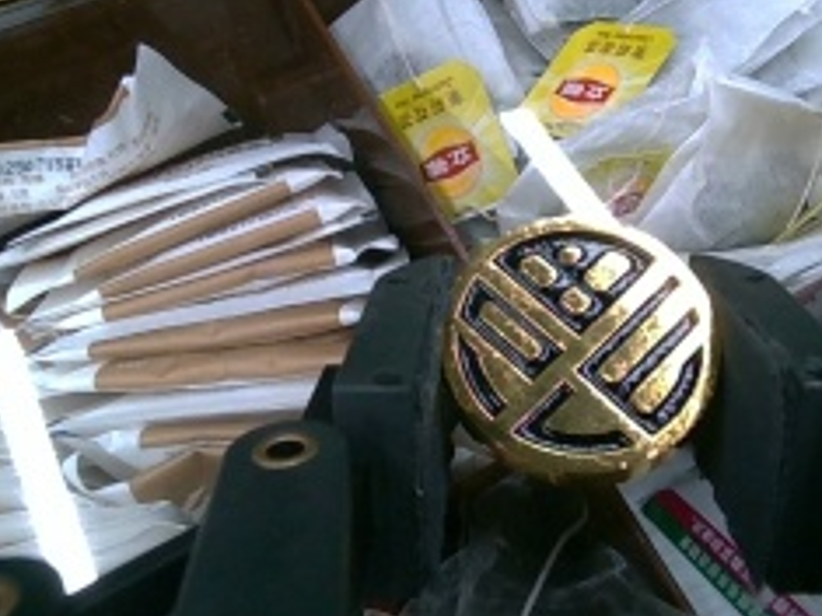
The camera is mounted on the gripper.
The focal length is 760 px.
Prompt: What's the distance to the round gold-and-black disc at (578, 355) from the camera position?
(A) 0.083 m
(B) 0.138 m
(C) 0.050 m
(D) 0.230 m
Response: A

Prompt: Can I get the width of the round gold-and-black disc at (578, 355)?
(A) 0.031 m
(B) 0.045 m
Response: A

